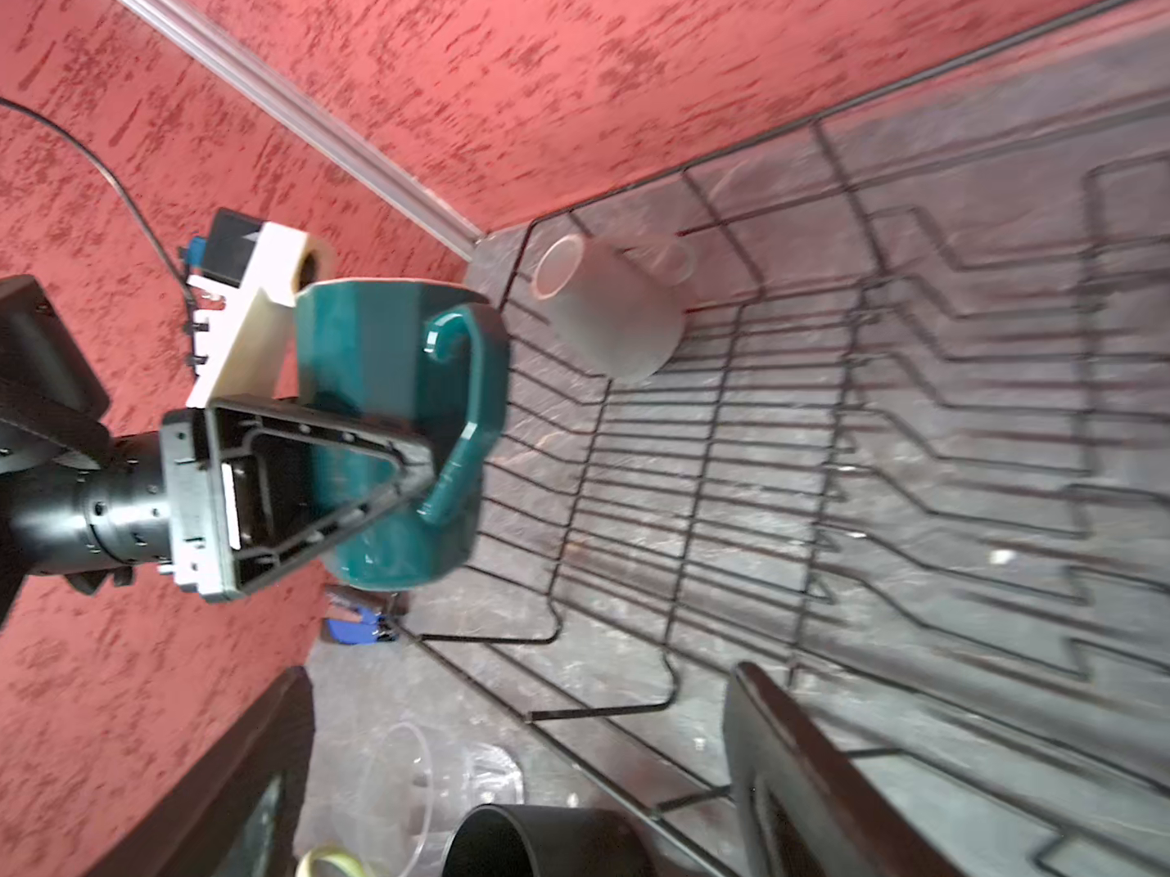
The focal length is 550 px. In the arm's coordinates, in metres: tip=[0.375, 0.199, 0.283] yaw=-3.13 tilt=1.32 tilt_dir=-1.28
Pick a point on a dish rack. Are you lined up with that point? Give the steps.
Dish rack: at (942, 490)
Spot straight below the gripper: (974, 816)
Offset right in the image ≈ 0.048 m (measured parallel to the ground, though from here the point appears left of the landing spot)
Offset up in the image ≈ 0.123 m
Image right, in the arm's axes = (cos(yaw), sin(yaw)) = (cos(-3.13), sin(-3.13)) = (-1.000, -0.012)
Image up, in the arm's axes = (-sin(yaw), cos(yaw)) = (0.012, -1.000)
Move = offset right × image right + offset up × image up = 0.048 × (-1.000, -0.012) + 0.123 × (0.012, -1.000) = (-0.047, -0.124) m
Target = tip + move = (0.375, 0.199) + (-0.047, -0.124) = (0.328, 0.075) m
Length of the move = √((-0.047)² + (-0.124)²) = 0.133 m
Lined up (within 0.02 m)? 0.133 ≥ 0.02, so no
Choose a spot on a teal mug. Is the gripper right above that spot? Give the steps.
Teal mug: at (402, 347)
Spot straight below the gripper: (974, 816)
Offset right in the image ≈ -0.056 m
Offset up in the image ≈ 0.122 m
Image right, in the arm's axes = (cos(yaw), sin(yaw)) = (cos(-3.13), sin(-3.13)) = (-1.000, -0.012)
Image up, in the arm's axes = (-sin(yaw), cos(yaw)) = (0.012, -1.000)
Move = offset right × image right + offset up × image up = -0.056 × (-1.000, -0.012) + 0.122 × (0.012, -1.000) = (0.057, -0.121) m
Target = tip + move = (0.375, 0.199) + (0.057, -0.121) = (0.432, 0.078) m
Length of the move = √(0.057² + (-0.121)²) = 0.134 m
Lined up (within 0.02 m)? 0.134 ≥ 0.02, so no
